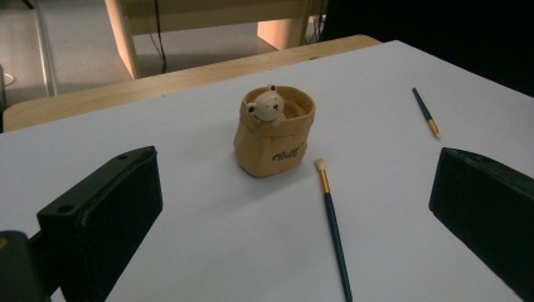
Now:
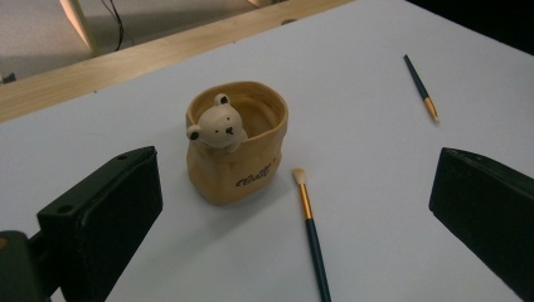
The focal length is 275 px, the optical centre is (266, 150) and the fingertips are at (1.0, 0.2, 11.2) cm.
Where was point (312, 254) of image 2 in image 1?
[328, 218]
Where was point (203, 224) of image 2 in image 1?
[241, 190]
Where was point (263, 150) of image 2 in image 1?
[295, 131]
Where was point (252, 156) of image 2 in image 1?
[287, 135]
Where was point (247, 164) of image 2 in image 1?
[283, 140]
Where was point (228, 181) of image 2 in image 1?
[267, 154]
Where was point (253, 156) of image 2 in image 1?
[288, 135]
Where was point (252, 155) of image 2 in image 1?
[287, 133]
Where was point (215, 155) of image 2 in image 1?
[262, 129]
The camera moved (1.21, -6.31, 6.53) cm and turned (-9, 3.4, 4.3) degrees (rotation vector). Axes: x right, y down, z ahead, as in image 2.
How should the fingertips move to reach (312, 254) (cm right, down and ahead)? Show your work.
In image 1: (328, 218)
Lens distortion: small
Corrected for the turn = (328, 218) rotated by (9, -3.4, -4.3) degrees = (313, 169)
Disparity in y = 169 - 254 = -85 px
Pixels from centre = 169 - 150 = 19 px
Depth = (focal length × move down - pixels from centre × move ahead) / disparity = (275 × (-6.31) - 19 × 6.53) / (-85) = (-1735.25 - 124.07) / (-85) = -1859.32 / (-85) = 21.9 cm
Right of the camera = (x - centre x) × depth / focal length = (312 - 266) × 21.9 / 275 = 3.7 cm
Down from the camera = (y - centre y) × depth / focal length = (254 - 150) × 21.9 / 275 = 8.3 cm
From the fingertips = (right, down, depth) - fingertips = (3.7, 8.3, 21.9) - (1.0, 0.2, 11.2) = (2.7, 8.1, 10.7) cm
Is that point where the fingertips would close? no
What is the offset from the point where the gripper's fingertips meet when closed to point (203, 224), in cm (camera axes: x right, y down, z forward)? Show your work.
In image 1: (241, 190)
Lens distortion: small
Corrected for the turn = (241, 190) rotated by (9, -3.4, -4.3) degrees = (226, 149)
Disparity in y = 149 - 224 = -75 px
Pixels from centre = 149 - 150 = -1 px
Depth = (focal length × move down - pixels from centre × move ahead) / disparity = (275 × (-6.31) - (-1) × 6.53) / (-75) = (-1735.25 - (-6.53)) / (-75) = -1728.72 / (-75) = 23.0 cm
Right of the camera = (x - centre x) × depth / focal length = (203 - 266) × 23.0 / 275 = -5.3 cm
Down from the camera = (y - centre y) × depth / focal length = (224 - 150) × 23.0 / 275 = 6.2 cm
From the fingertips = (right, down, depth) - fingertips = (-5.3, 6.2, 23.0) - (1.0, 0.2, 11.2) = (-6.3, 6.0, 11.8) cm
Is that point where the fingertips would close? no
